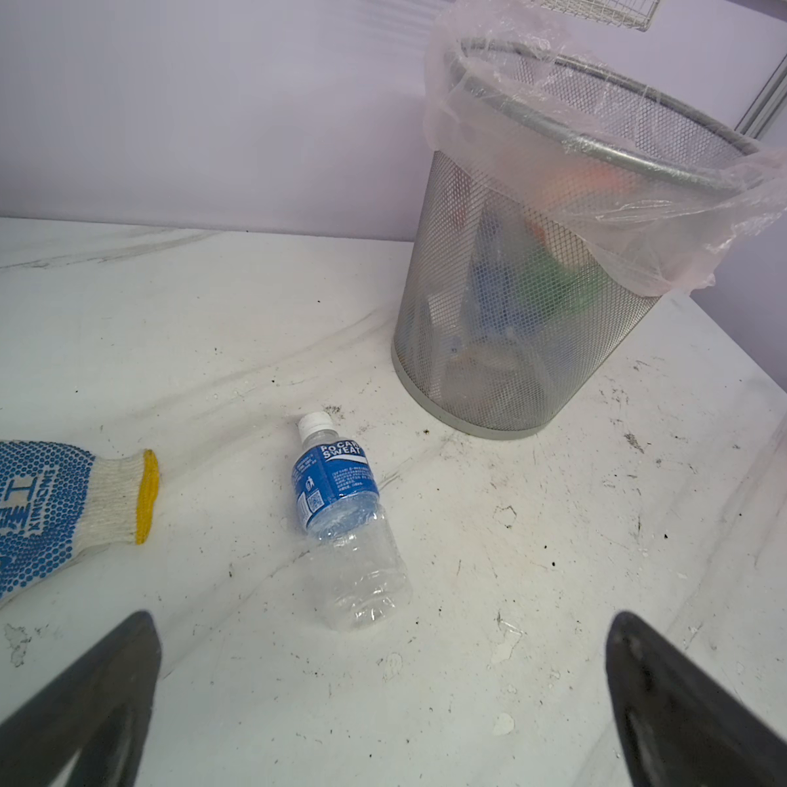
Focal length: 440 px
the plastic bottle width across ... 2.5 inches
